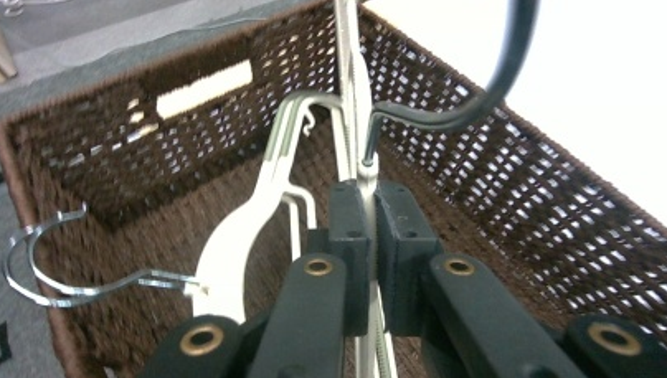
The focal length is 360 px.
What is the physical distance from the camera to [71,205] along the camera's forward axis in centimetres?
23.7

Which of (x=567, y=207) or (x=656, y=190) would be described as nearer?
(x=567, y=207)

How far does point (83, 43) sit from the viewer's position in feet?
4.730

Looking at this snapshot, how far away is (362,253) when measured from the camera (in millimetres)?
80

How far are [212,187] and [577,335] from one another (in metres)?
0.302

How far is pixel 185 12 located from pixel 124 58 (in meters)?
0.364

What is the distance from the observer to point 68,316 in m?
0.154

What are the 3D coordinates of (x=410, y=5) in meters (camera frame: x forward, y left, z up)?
(0.525, -0.114, 0.273)

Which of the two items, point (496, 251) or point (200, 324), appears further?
point (496, 251)

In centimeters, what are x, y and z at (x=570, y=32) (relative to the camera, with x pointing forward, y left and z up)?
(47.5, -32.1, 21.3)

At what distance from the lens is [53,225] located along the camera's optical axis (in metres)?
0.185

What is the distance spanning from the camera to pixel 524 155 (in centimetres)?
22.5

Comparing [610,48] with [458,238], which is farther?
[610,48]

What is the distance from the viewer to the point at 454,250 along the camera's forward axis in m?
0.292

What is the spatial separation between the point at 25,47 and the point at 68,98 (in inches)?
65.87

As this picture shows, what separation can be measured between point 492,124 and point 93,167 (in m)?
0.282

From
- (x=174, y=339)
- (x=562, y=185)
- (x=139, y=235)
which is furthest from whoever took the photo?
(x=139, y=235)

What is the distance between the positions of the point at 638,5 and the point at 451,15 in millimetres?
286

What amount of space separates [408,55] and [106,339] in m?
0.256

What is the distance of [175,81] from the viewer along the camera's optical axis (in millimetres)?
255

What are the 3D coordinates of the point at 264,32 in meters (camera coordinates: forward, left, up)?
(0.271, 0.052, 0.120)

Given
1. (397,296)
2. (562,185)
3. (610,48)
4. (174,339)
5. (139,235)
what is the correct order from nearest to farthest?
(174,339), (397,296), (562,185), (139,235), (610,48)

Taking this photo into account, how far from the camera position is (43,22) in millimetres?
1501
